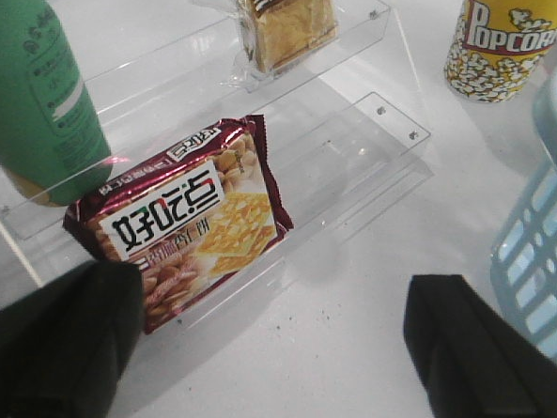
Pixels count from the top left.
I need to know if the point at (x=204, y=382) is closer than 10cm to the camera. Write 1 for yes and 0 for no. 0
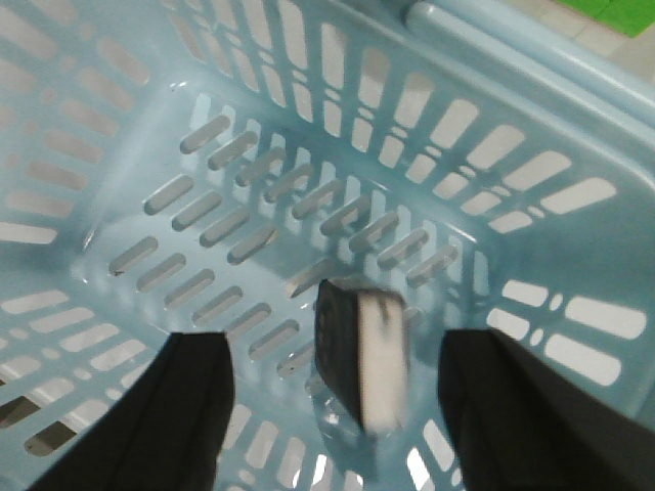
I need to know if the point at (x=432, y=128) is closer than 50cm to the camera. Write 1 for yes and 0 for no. 1
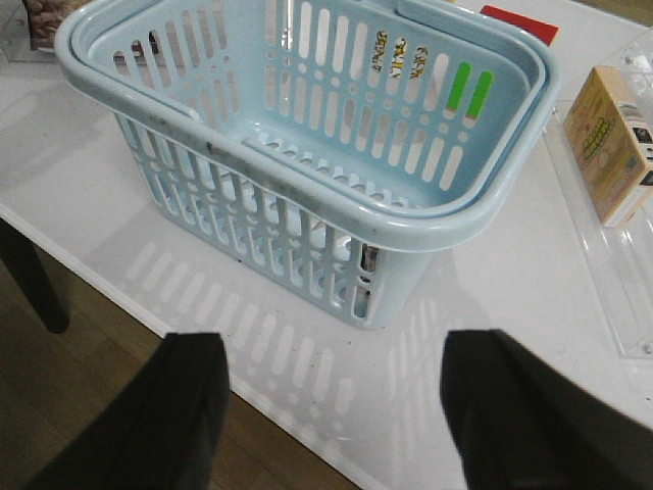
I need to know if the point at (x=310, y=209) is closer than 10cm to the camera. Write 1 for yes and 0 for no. 0
